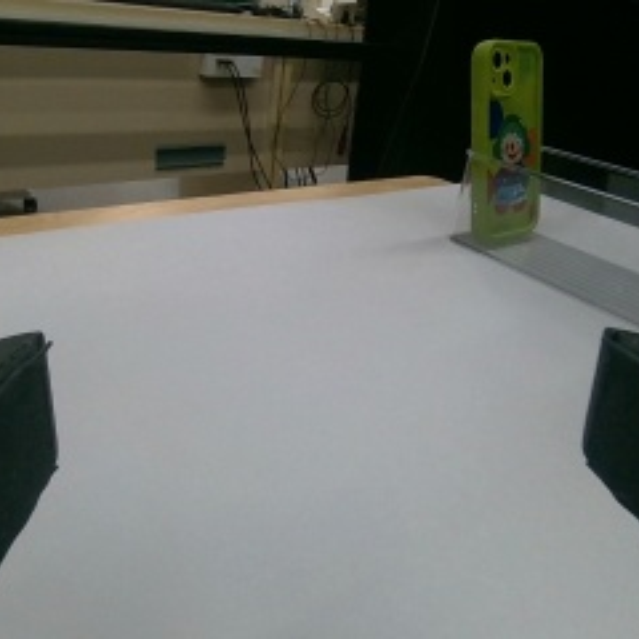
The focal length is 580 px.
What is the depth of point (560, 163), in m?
0.47
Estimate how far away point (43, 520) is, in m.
0.20
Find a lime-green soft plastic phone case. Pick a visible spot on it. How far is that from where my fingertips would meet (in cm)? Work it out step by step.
Where the fingertips would meet: at (309, 357), depth ≈ 11.4 cm
Lime-green soft plastic phone case: at (507, 65), depth ≈ 43.7 cm
Forward = object depth - fingertip depth = 43.7 - 11.4 = 32.3 cm
Right of the fingertips ≈ 17.8 cm
Down from the fingertips ≈ -20.1 cm
Straight-line distance = sqrt(forward^2 + right^2 + down^2) = sqrt(32.3^2 + 17.8^2 + (-20.1)^2) = 42.0 cm
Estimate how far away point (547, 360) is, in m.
0.32
